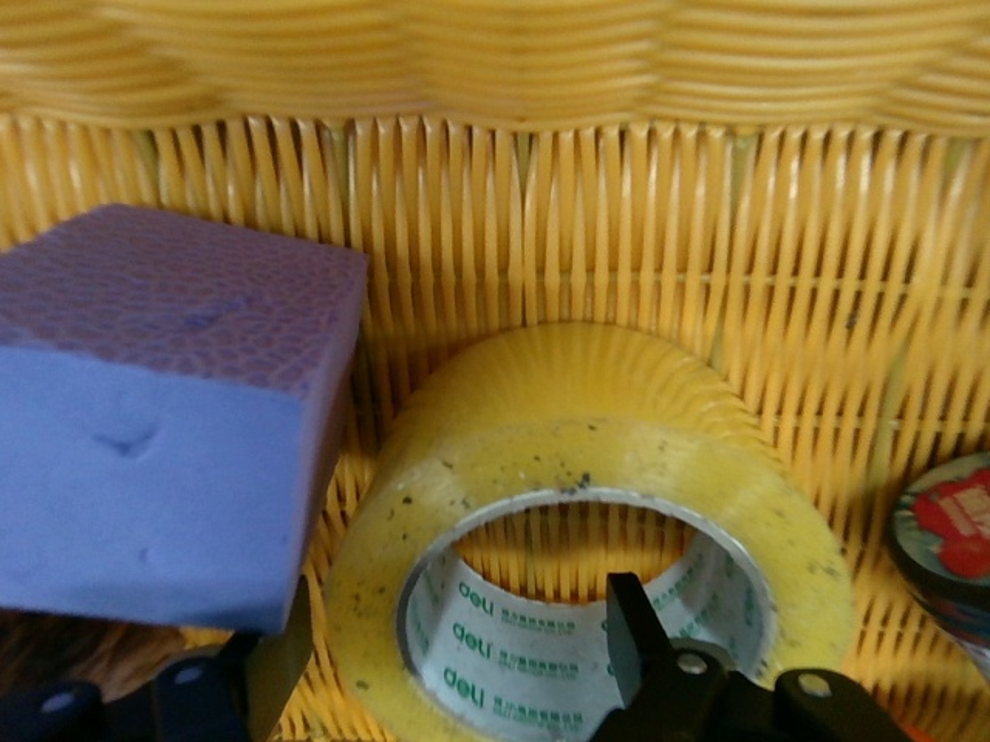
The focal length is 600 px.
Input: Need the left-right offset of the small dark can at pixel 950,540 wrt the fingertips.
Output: right 117mm
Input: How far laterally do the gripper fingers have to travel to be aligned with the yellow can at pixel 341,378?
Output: yellow can not found
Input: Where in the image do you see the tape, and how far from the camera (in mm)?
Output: 590,450, 106mm
